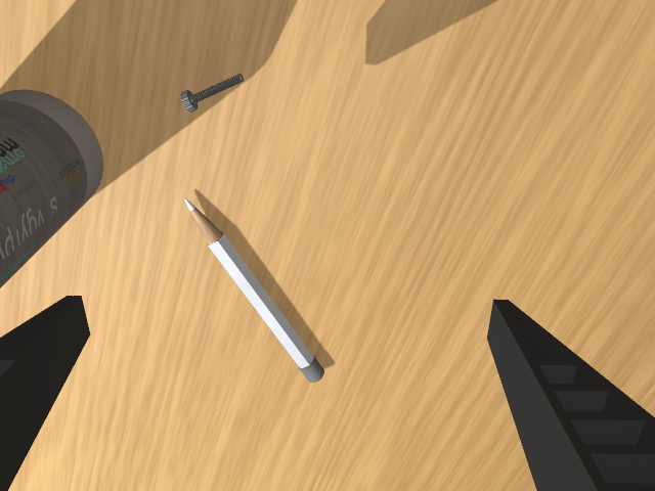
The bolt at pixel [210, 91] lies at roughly 192mm from the camera.
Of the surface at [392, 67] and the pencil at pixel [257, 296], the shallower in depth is the surface at [392, 67].
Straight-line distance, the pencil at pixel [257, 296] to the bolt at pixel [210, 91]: 80mm.
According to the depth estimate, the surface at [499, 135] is 200mm from the camera.
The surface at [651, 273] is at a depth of 224mm.
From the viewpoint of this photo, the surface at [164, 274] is 233mm away.
